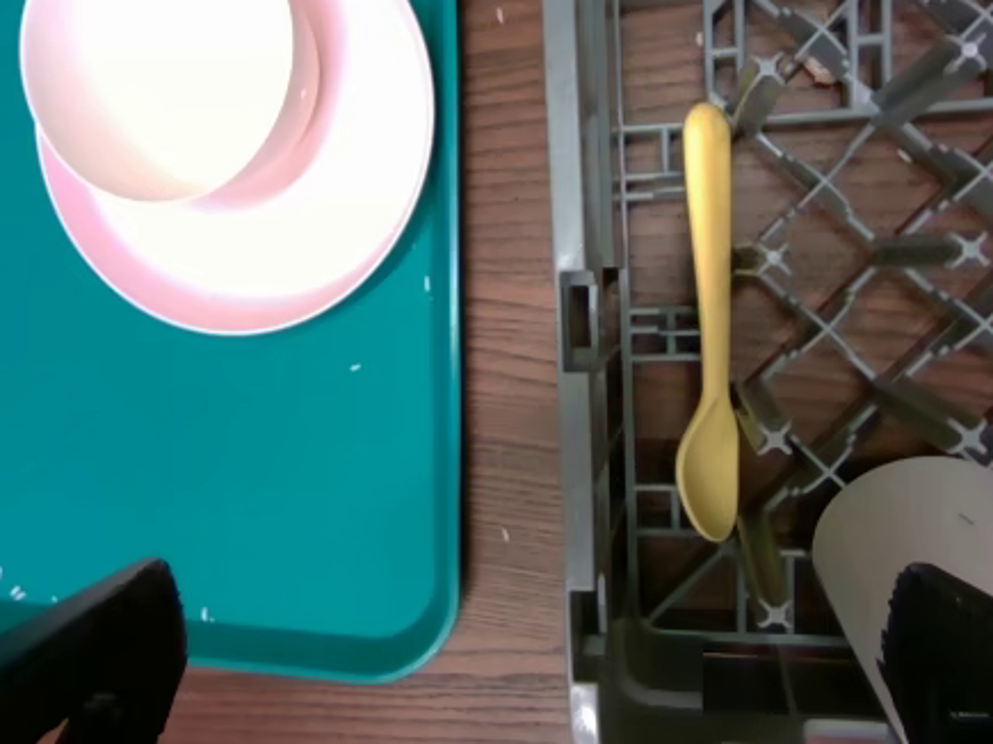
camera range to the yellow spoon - 26.1 centimetres.
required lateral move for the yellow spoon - Right.
